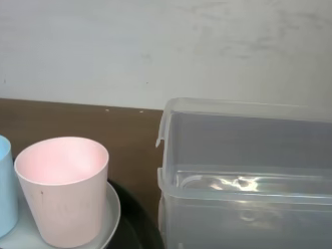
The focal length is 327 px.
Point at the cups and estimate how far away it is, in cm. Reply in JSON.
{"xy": [62, 191], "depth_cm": 24.6}
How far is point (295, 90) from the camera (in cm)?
60.7
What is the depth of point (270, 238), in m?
0.273
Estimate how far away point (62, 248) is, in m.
0.299
